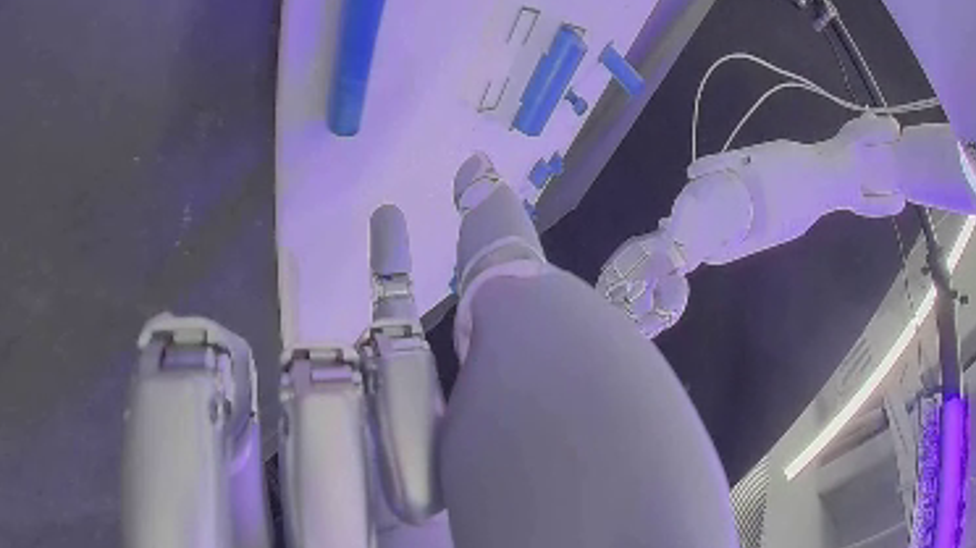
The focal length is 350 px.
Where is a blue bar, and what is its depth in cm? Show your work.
Location: (557, 66)
Edges: (525, 131), (575, 30)
Apparent size = √((575 − 525)² + (131 − 30)²) = 113 px
Actual size ≈ 6.1 cm
Distance from the camera = focal length × actual size / apparent size = 350 × 6.1 / 113 = 18.9 cm
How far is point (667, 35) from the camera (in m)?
0.426
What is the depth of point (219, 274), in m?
0.141
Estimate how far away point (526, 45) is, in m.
0.183
